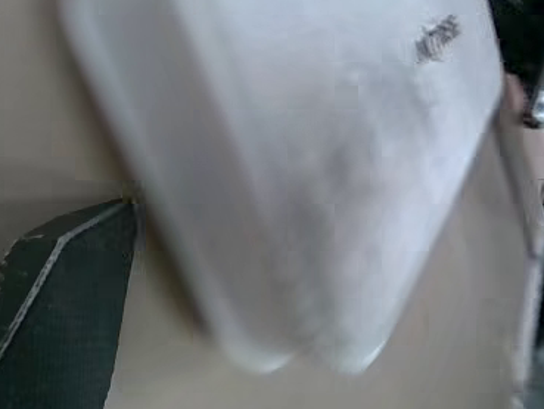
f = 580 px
Operator: For this image, determine the depth of the spot at x=102, y=45. Use centimeters. A rough figure will do. Return JSON.
Robot: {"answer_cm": 9}
Operator: For this image, determine the depth of the spot at x=8, y=46. Use centimeters. A rough figure will do. Return JSON.
Robot: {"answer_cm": 9}
Operator: For this image, determine the depth of the spot at x=354, y=76. Use centimeters. A rough figure will do. Return JSON.
Robot: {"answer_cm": 11}
Operator: For this image, determine the depth of the spot at x=311, y=24. Use centimeters. A rough figure will do. Return JSON.
Robot: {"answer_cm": 10}
Operator: For this image, determine the depth of the spot at x=19, y=15. Use centimeters. A rough figure will do. Return JSON.
Robot: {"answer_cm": 9}
Operator: For this image, determine the depth of the spot at x=157, y=248. Use centimeters. A rough figure will do. Return JSON.
Robot: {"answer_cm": 11}
